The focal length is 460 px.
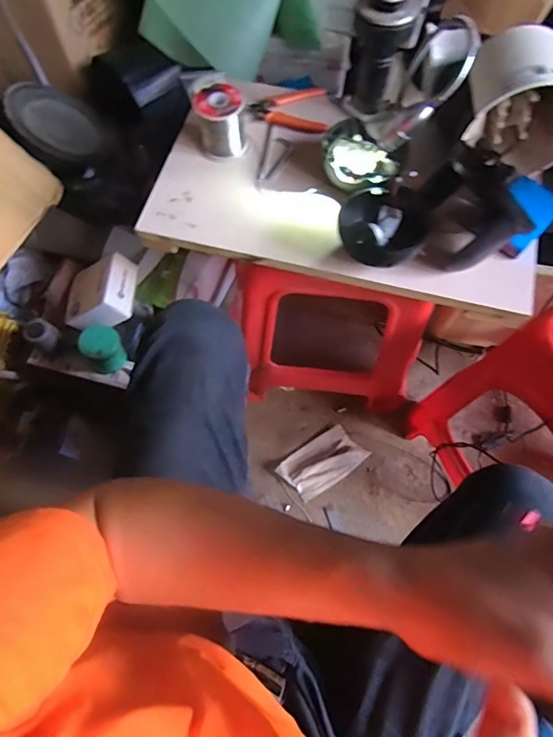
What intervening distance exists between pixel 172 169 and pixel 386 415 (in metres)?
0.620

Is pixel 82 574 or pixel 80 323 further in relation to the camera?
pixel 80 323

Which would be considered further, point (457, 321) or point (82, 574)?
point (457, 321)

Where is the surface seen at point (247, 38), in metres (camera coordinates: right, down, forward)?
(-0.055, -0.621, 0.857)

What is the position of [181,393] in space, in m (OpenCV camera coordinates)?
(-0.100, 0.027, 0.479)

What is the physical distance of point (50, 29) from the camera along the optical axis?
0.876 meters

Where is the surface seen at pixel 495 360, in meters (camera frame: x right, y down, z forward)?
(0.324, -0.012, 0.673)

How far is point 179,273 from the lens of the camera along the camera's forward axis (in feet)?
2.766

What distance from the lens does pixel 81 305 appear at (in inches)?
29.96

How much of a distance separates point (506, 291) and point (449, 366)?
513 millimetres

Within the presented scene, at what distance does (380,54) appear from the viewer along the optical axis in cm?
43.3

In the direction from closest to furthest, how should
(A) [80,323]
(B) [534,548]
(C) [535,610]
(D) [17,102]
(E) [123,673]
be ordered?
(C) [535,610] → (B) [534,548] → (E) [123,673] → (A) [80,323] → (D) [17,102]

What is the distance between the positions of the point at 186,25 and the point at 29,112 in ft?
1.135

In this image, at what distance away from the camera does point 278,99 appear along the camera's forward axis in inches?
25.98

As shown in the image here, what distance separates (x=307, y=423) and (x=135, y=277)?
17.41 inches

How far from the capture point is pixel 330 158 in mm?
578

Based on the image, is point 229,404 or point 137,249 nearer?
point 229,404

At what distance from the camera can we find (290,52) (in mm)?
1013

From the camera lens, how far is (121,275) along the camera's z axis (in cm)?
76.4

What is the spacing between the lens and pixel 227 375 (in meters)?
0.495

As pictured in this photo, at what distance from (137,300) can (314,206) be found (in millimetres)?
375

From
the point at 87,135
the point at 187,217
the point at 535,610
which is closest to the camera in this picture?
the point at 535,610

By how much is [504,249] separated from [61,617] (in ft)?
1.883
